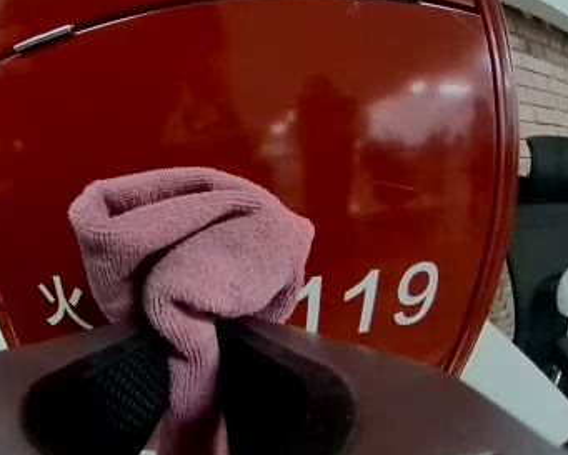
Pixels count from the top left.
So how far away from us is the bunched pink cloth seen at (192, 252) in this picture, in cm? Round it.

8cm

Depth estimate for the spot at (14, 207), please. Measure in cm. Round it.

8cm

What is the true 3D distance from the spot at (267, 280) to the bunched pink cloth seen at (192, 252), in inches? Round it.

1in

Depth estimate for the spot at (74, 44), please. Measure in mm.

67mm

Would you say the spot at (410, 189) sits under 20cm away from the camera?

Yes

